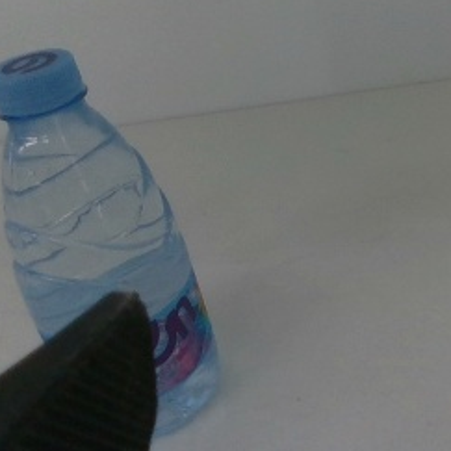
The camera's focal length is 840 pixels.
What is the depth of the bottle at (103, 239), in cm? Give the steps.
True size ≈ 6.3 cm
Endpoints: (14, 276), (171, 212)
Apparent size = √((171 - 14)² + (276 - 212)²) = 170 px
Distance from the camera = focal length × true size / apparent size = 840 × 6.3 / 170 = 31.1 cm
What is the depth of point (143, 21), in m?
0.61
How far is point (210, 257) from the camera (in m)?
0.47
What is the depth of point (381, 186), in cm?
51.2
